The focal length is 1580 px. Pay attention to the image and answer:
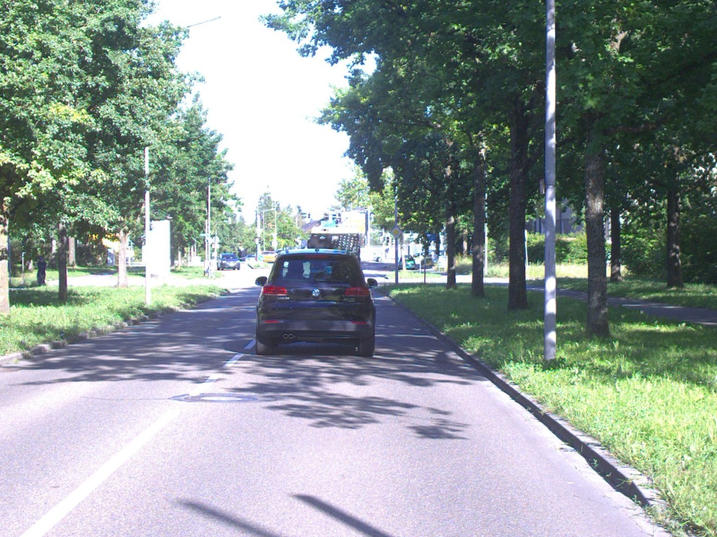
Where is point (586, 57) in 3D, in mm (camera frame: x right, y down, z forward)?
(3606, -3327, 24915)

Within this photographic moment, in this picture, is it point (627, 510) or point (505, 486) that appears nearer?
point (627, 510)

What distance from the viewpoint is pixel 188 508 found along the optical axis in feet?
32.1

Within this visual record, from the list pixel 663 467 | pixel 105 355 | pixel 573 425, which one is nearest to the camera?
pixel 663 467

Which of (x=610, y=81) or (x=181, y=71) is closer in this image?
(x=610, y=81)

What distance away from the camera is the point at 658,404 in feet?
48.6

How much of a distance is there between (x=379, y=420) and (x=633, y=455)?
436cm

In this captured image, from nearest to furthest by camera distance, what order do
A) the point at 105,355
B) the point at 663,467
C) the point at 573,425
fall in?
the point at 663,467
the point at 573,425
the point at 105,355

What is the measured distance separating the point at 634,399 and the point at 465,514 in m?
6.59

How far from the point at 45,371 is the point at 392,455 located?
1140 cm

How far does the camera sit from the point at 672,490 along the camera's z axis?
9929 mm

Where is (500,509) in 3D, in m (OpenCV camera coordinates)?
(0.90, 1.52, 9.97)

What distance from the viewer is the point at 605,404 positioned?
48.5ft

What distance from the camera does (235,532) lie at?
8896mm

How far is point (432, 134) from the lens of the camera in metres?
52.7

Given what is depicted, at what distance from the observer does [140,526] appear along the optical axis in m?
9.09

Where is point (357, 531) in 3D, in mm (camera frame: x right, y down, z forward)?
(-5, 1512, 9108)

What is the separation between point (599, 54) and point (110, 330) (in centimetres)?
1526

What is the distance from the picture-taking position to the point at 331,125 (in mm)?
52775

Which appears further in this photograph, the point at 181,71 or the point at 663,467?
the point at 181,71

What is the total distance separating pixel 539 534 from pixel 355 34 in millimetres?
19434

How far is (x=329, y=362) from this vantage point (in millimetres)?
23965

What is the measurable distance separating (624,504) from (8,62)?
17891 millimetres
